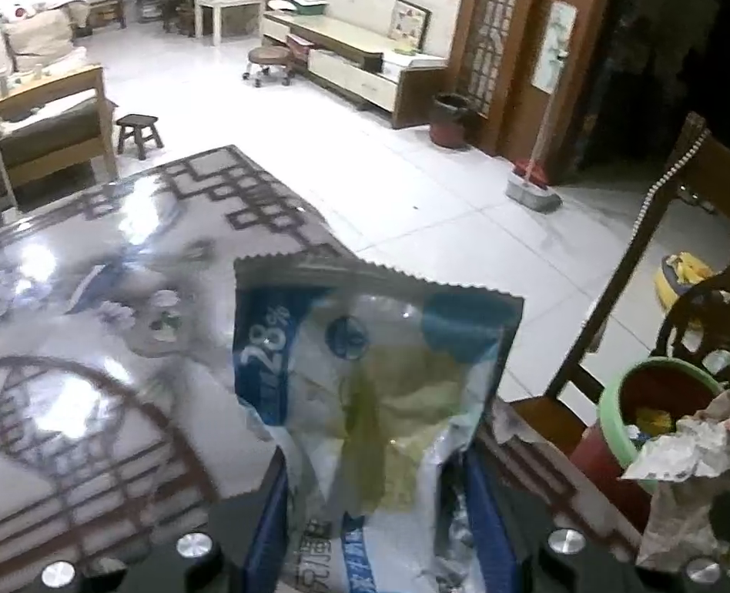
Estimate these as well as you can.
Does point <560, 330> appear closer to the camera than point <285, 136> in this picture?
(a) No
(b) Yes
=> (b)
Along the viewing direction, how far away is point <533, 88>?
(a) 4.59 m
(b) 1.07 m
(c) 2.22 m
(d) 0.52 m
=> (c)
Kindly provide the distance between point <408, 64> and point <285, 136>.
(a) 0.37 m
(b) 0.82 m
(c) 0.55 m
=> (b)
